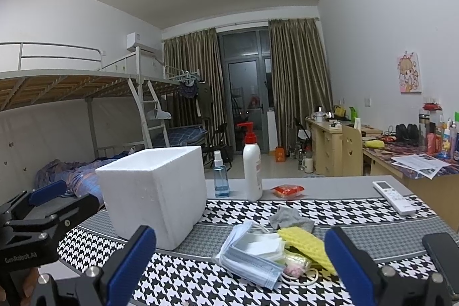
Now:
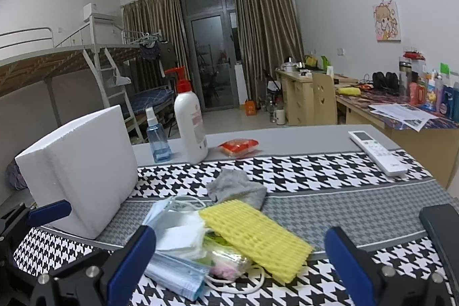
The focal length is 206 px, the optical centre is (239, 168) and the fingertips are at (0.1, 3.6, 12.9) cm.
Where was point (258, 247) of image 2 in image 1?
[318, 252]
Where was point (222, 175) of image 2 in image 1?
[281, 211]
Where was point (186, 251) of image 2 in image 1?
[272, 255]
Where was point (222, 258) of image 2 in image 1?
[292, 261]
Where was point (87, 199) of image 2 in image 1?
[175, 217]
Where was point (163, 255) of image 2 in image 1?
[256, 257]
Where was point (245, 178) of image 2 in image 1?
[297, 214]
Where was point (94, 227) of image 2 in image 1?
[175, 240]
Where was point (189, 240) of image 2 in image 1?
[274, 247]
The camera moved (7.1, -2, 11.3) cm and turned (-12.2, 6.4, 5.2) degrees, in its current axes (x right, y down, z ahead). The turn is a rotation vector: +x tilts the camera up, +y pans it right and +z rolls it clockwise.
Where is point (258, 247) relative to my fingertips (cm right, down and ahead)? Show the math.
Same point in image 1: (318, 252)
Lens distortion: too large to triangulate
Estimated depth ≈ 17.8 cm
Right of the camera ≈ 1.7 cm
Down from the camera ≈ 7.2 cm
From the fingertips = (right, down, depth) − fingertips = (1.7, 7.2, 17.8) − (0.1, 3.6, 12.9) = (1.6, 3.6, 4.9) cm
Between the fingers? no
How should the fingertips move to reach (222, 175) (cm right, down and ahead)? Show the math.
Same point in image 1: (281, 211)
Lens distortion: small
Without the rotation = (281, 211) rotated by (12.2, -6.4, -5.2) degrees = (258, 163)
Shift in x = 258 − 222 = 36 px
Pixels from centre = 258 − 239 = 19 px
Depth = (focal length × move right − pixels from centre × move ahead) ÷ shift = (206 × 7.1 − 19 × 11.3) ÷ 36 = (1462.6 − 214.7) ÷ 36 = 1247.9 ÷ 36 = 34.7 cm
Right of the camera = (x − centre x) × depth ÷ focal length = (222 − 239) × 34.7 ÷ 206 = -2.9 cm
Down from the camera = (y − centre y) × depth ÷ focal length = (175 − 168) × 34.7 ÷ 206 = 1.2 cm
From the fingertips = (right, down, depth) − fingertips = (-2.9, 1.2, 34.7) − (0.1, 3.6, 12.9) = (-3.0, -2.4, 21.8) cm
Between the fingers? no
